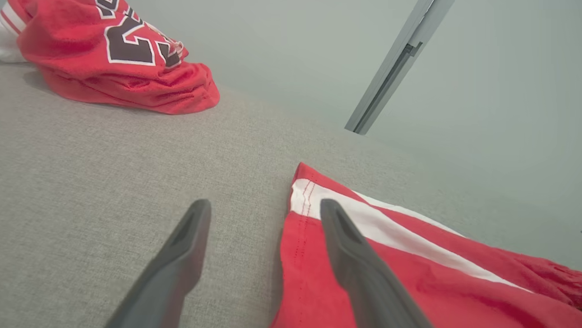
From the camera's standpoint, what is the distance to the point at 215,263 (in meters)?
0.174

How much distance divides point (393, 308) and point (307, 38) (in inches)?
26.09

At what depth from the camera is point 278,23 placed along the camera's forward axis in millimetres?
623

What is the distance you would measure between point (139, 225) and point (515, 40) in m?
0.840

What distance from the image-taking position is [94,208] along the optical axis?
6.67 inches

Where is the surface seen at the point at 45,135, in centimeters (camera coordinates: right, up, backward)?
(-19.2, 2.2, -19.9)

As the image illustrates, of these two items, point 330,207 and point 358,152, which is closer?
point 330,207

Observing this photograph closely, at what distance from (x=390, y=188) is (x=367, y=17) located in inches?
17.93

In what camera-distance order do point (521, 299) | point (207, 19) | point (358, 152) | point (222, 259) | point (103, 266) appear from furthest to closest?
point (207, 19), point (358, 152), point (521, 299), point (222, 259), point (103, 266)

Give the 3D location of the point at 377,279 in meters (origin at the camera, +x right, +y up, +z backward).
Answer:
(0.022, -0.029, -0.071)

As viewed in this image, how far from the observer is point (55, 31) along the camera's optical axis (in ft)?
0.698

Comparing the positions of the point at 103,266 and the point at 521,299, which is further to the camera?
the point at 521,299

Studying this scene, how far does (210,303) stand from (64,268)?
8.2 centimetres

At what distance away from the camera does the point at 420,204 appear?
33.3 cm

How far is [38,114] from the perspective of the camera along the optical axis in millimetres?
213

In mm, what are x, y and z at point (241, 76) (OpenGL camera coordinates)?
(-125, 220, -693)

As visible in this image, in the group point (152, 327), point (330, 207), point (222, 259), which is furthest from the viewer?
point (222, 259)

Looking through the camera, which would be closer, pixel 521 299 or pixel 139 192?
pixel 139 192

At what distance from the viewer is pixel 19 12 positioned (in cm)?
23.7

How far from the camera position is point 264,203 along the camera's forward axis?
0.230m

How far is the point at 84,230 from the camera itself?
15.7 centimetres

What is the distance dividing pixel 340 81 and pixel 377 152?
13.60 inches

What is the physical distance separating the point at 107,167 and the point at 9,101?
4.76 inches
